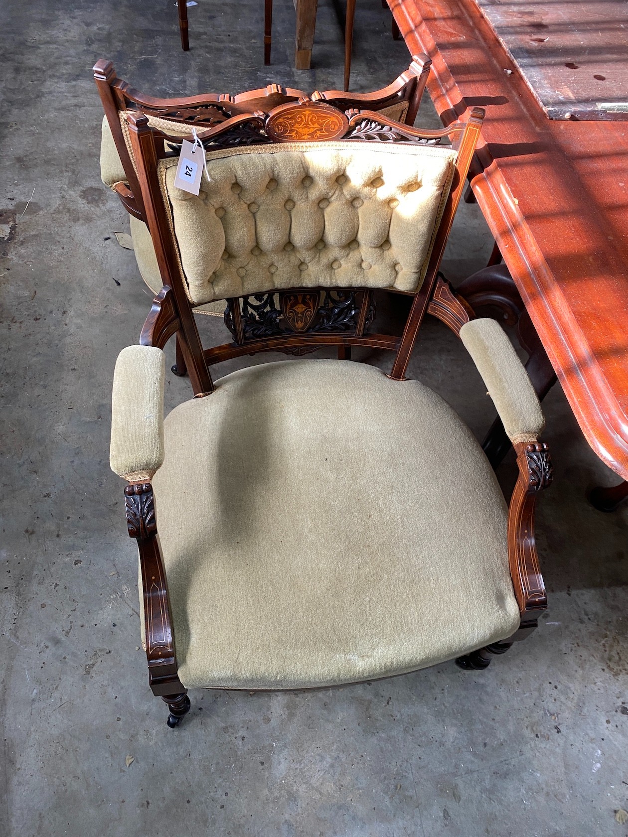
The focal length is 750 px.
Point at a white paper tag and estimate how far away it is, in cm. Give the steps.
Pixel: (190, 168)
Edges: (188, 191), (192, 142)
Apparent span = √((192 - 188)² + (191 - 142)²) = 49 px
Actual span ≈ 6.7 cm
Distance from the camera = focal length × actual span / apparent span = 750 × 6.7 / 49 = 102.6 cm
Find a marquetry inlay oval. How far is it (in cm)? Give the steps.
Pixel: (306, 123)
Edges: (265, 125), (348, 121)
Apparent span = √((348 - 265)² + (125 - 121)²) = 83 px
Actual span ≈ 11.8 cm
Distance from the camera = focal length × actual span / apparent span = 750 × 11.8 / 83 = 106.6 cm
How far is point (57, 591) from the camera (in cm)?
149.4
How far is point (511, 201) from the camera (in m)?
1.26
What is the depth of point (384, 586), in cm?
109.0
